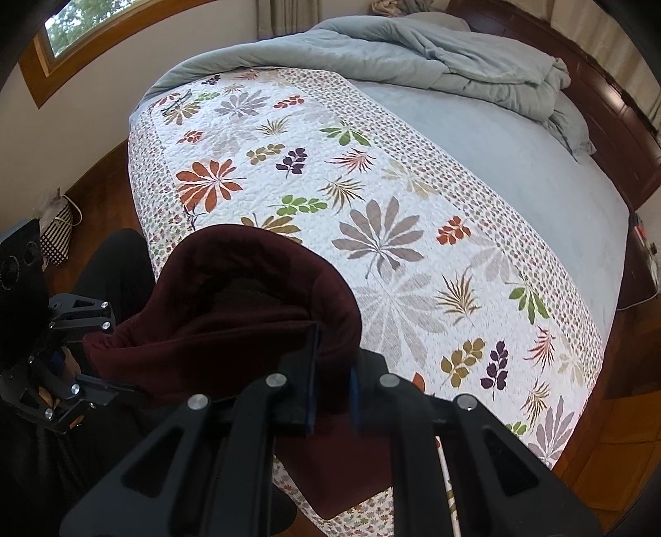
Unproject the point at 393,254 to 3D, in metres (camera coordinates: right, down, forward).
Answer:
(0.113, -0.032, 0.464)

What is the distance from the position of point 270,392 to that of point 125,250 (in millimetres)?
571

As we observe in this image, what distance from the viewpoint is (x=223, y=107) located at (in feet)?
2.032

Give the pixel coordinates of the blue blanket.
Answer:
(434, 54)

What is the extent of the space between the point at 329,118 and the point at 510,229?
0.556 meters

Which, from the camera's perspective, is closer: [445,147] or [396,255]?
[396,255]

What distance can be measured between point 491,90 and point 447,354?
974mm

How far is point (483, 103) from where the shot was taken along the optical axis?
28.10 inches

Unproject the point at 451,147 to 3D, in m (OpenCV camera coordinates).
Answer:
(0.340, -0.358, 0.611)

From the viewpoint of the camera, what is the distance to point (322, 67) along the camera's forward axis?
66.8 cm

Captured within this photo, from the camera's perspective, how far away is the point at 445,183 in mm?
552

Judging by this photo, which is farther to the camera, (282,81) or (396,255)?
(282,81)

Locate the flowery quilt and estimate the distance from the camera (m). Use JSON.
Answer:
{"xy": [372, 198], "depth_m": 0.520}

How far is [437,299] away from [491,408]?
0.762ft

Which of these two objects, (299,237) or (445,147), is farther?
(445,147)

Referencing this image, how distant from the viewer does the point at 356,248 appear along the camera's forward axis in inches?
18.37

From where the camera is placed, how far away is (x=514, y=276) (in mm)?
443

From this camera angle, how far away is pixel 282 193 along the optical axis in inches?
20.03

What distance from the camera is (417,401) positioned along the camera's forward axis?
0.223 feet
